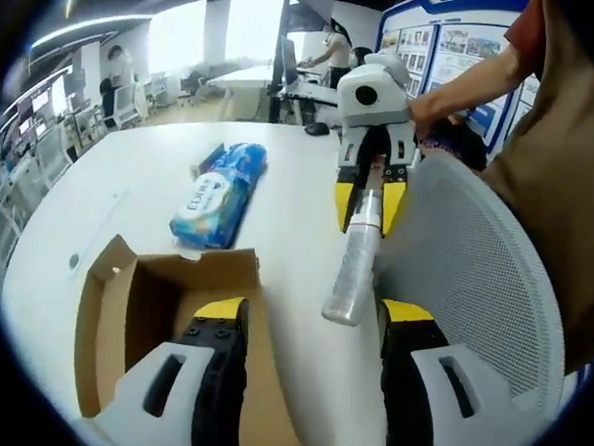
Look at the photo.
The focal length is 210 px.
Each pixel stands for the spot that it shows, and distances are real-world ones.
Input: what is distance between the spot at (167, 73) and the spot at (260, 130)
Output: Just about 464.6 cm.
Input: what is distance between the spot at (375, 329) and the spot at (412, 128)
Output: Just about 26.0 cm.
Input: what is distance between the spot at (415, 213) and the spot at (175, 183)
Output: Just about 50.0 cm.
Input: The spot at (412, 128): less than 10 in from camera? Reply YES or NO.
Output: YES
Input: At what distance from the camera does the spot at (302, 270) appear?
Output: Its depth is about 31.0 cm.
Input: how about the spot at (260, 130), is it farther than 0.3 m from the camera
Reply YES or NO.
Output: YES
